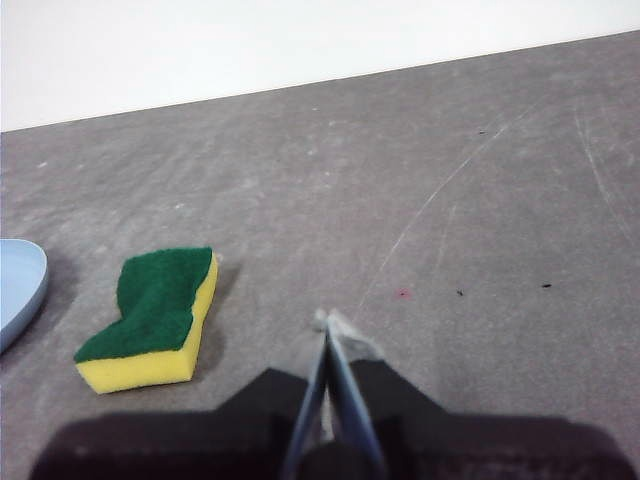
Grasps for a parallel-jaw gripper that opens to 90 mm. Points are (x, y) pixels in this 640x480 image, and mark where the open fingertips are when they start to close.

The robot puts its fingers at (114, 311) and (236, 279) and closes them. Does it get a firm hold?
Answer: Yes

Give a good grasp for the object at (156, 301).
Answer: [[116, 311], [233, 284]]

